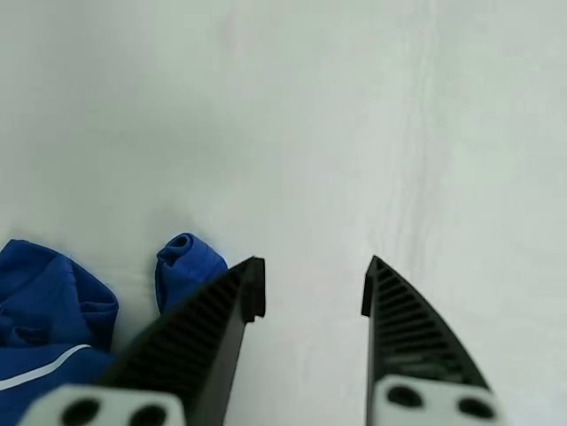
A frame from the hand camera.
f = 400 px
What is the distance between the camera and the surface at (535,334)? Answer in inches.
Approx. 8.3 inches.
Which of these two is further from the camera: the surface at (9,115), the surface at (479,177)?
The surface at (9,115).
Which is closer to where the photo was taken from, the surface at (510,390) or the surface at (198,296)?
The surface at (198,296).
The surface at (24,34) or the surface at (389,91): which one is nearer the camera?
The surface at (389,91).
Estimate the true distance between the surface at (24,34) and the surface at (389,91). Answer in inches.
Approx. 9.0 inches.
